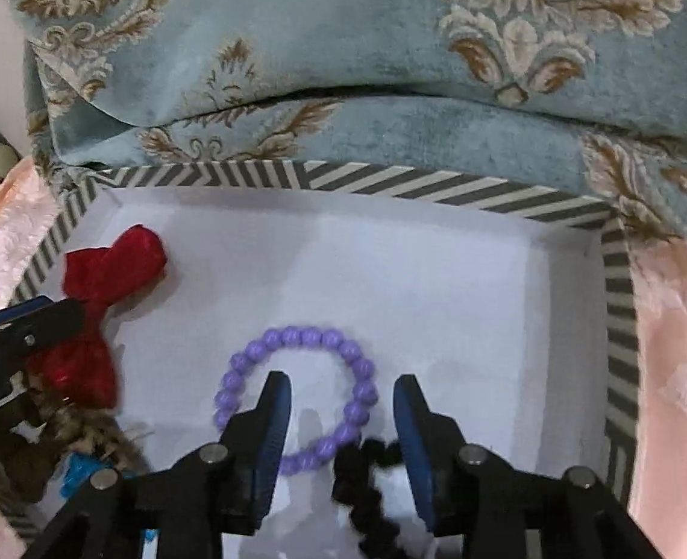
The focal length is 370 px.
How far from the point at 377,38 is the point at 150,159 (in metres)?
0.193

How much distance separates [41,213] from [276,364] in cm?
34.2

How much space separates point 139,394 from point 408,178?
16.6cm

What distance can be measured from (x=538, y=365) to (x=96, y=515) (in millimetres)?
154

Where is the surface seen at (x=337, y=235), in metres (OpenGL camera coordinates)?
(-0.003, 0.022, -0.181)

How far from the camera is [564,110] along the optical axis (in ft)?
0.511

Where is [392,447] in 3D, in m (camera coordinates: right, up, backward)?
(0.018, -0.060, -0.122)

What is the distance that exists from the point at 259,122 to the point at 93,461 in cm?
20.7

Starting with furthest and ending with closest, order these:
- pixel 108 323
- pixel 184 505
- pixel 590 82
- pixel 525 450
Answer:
1. pixel 108 323
2. pixel 590 82
3. pixel 525 450
4. pixel 184 505

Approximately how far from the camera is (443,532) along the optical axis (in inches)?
2.53

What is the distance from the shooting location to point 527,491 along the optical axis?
6.3cm

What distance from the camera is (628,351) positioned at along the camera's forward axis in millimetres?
100

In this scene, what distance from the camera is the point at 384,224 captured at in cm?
17.8

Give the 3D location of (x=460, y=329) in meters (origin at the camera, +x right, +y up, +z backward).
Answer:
(0.049, -0.021, -0.147)

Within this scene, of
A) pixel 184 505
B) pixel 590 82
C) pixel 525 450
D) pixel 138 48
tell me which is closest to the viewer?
pixel 184 505

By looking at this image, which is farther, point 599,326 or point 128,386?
point 128,386

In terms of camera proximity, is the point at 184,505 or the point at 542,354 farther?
the point at 542,354

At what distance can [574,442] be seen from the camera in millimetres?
111

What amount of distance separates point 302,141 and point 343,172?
1.91 inches

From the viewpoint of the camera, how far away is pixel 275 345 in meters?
0.157

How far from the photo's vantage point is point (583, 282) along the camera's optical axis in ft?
0.466

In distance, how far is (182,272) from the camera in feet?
0.627

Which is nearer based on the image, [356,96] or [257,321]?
[257,321]
